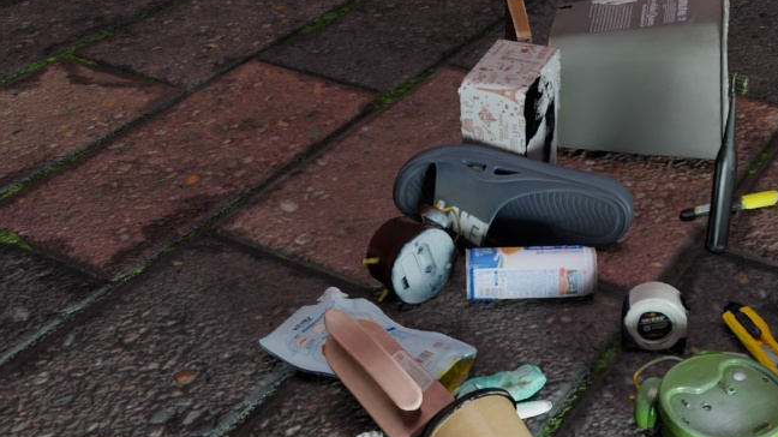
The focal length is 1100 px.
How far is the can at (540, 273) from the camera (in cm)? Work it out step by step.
Edges: (466, 274), (597, 271)
Actual span ≈ 13.5 cm
Span in pixels = √((597 - 466)² + (274 - 271)²) = 131 px
Distance from the camera = focal length · actual span / span in pixels = 1100 · 13.5 / 131 = 113.4 cm
